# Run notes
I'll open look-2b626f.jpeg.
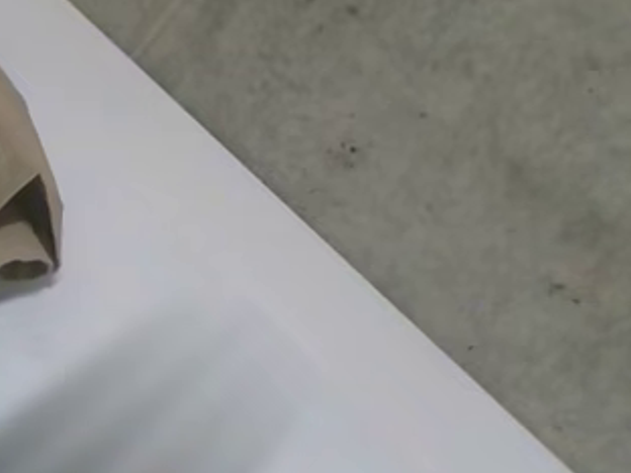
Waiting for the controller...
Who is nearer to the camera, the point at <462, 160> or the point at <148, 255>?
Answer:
The point at <148, 255>.
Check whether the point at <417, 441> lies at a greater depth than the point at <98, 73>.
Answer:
Nope.
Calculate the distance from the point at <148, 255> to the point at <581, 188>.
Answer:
13.6 inches.
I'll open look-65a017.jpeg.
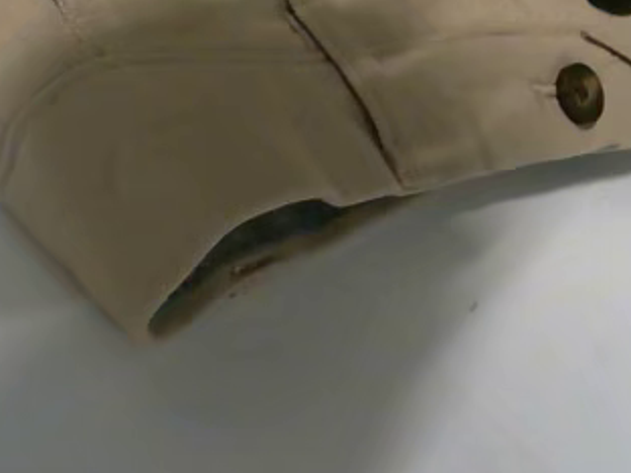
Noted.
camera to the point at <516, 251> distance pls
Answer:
8.0 inches.
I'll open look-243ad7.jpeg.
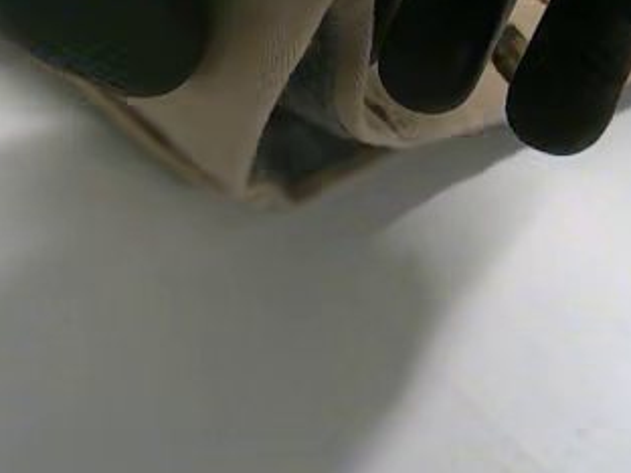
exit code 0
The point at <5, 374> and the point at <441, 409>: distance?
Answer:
3.1 inches.
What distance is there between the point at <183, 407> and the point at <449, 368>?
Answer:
2.3 inches.
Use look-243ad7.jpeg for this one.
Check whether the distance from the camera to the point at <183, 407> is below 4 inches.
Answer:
Nope.
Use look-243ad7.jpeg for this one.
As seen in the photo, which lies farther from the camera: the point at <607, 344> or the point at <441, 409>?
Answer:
The point at <607, 344>.
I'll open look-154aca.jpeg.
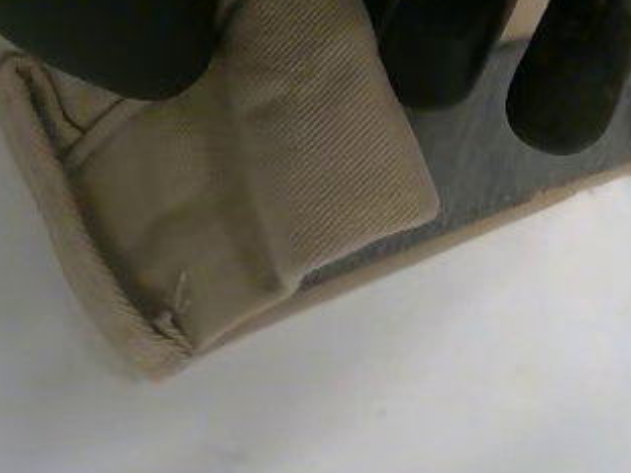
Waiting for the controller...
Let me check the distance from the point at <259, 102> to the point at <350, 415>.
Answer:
3.1 inches.
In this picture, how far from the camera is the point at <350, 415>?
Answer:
6.4 inches.
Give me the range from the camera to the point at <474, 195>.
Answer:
7.2 inches.
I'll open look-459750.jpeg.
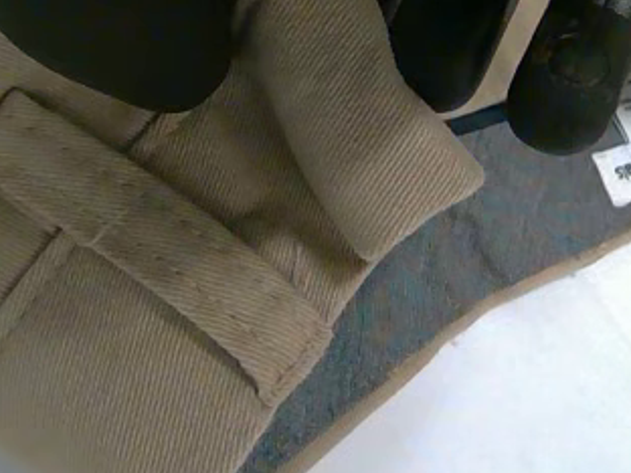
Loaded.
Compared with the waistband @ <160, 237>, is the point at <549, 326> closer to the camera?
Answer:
Nope.
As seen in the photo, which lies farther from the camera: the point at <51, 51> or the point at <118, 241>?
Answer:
The point at <118, 241>.
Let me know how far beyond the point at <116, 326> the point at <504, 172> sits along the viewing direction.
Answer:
4.0 inches.
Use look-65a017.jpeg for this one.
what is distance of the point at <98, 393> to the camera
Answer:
5.0 inches.
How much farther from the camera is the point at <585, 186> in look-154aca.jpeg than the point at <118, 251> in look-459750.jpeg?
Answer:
3.5 inches.
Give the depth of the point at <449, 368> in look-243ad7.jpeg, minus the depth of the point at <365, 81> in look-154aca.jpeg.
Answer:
2.3 inches.
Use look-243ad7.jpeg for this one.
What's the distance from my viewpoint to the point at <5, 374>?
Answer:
4.6 inches.
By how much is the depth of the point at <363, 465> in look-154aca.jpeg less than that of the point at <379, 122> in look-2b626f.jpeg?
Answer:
19.9 inches.
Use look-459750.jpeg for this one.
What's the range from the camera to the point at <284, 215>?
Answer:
4.7 inches.
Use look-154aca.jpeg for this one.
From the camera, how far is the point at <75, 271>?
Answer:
5.1 inches.
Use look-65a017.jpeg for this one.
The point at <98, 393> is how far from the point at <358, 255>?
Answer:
2.7 inches.
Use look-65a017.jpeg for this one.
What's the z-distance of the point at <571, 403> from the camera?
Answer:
6.8 inches.
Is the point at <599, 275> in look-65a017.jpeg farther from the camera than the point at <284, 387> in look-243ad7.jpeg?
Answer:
Yep.
